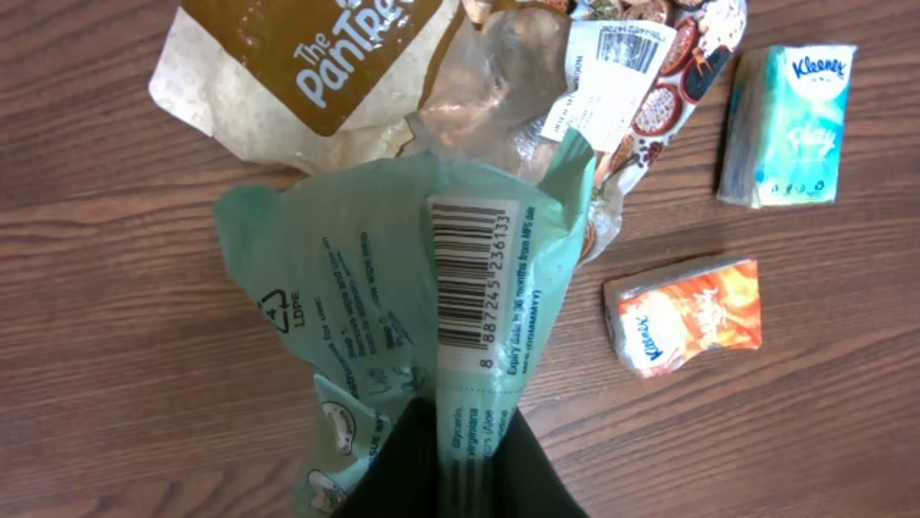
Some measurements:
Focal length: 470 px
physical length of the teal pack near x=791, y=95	7 cm.
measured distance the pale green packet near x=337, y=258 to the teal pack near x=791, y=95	22 cm.
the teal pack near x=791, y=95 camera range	21 cm.
